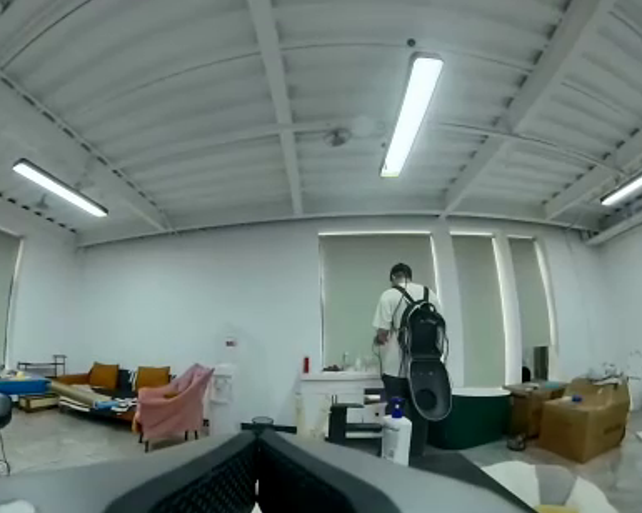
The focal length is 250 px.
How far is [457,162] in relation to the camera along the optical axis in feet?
8.726

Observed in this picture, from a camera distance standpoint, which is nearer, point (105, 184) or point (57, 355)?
point (105, 184)

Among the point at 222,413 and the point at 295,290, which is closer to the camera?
the point at 222,413

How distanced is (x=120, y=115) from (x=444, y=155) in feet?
9.678

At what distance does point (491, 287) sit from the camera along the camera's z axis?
3.304m

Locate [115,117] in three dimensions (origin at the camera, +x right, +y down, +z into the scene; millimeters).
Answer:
(-1544, -1231, 1552)

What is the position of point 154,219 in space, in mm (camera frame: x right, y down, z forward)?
(-2105, -572, 2842)

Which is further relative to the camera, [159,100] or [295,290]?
[295,290]

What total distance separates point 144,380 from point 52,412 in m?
1.412

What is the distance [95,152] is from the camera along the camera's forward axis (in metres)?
1.781

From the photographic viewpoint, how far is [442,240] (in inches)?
133.08

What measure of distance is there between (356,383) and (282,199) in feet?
7.521

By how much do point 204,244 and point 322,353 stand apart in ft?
7.106

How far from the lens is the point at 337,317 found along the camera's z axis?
3035 millimetres

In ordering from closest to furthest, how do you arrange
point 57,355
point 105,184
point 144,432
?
point 144,432, point 105,184, point 57,355

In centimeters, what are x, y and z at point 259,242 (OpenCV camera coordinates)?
(-80.5, -20.2, 330.4)

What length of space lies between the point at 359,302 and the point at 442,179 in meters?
1.750

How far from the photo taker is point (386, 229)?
346.1 cm

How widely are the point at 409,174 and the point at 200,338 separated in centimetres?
314.5

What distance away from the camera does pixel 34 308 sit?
6.937 feet

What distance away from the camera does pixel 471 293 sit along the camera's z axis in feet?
10.659

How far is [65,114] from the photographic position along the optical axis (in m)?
1.306

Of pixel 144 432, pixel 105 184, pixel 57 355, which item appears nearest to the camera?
pixel 144 432
